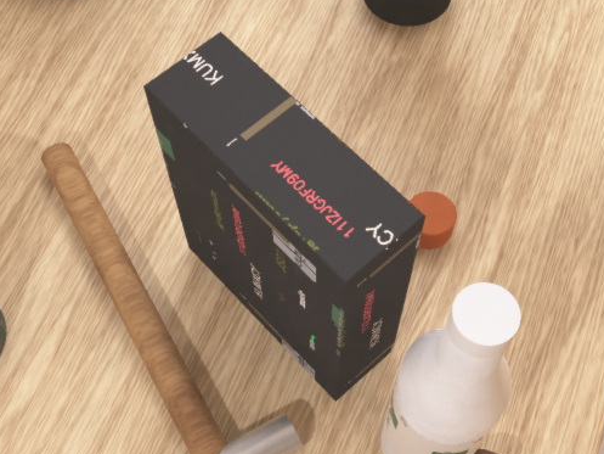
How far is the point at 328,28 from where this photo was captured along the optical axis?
2.497ft

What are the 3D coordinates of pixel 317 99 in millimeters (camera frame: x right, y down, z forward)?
(13, -105, 727)

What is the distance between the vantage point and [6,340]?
63.1cm

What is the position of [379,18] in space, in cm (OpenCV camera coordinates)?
(6.7, -17.8, 76.5)

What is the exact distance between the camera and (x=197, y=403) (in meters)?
0.584

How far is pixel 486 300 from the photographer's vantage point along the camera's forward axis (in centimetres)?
39.3

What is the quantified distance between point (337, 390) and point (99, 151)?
0.279 m

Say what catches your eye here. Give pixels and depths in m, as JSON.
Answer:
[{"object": "bottle", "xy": [451, 388], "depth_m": 0.435}, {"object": "hammer", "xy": [164, 365], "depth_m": 0.594}, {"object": "box", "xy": [284, 212], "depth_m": 0.448}]

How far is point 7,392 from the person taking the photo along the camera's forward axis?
613 millimetres

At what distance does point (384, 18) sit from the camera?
75.7 centimetres

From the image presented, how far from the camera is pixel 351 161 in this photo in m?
0.462

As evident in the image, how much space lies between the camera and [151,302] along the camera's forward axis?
0.624 m
